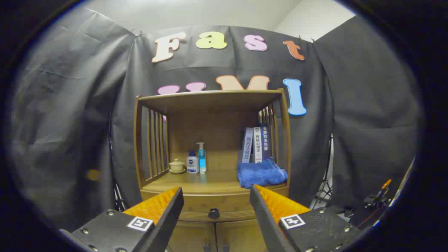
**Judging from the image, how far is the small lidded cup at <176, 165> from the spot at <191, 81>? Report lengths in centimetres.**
63.0 cm

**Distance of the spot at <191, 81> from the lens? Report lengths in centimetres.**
The camera is 89.0 cm from the spot at <191, 81>.

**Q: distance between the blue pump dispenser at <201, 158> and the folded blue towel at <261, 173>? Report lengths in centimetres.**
About 35.1 cm, straight-line.

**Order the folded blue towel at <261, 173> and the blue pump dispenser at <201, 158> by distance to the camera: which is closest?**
The folded blue towel.

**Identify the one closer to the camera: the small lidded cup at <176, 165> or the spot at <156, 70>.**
I'd say the small lidded cup at <176, 165>.

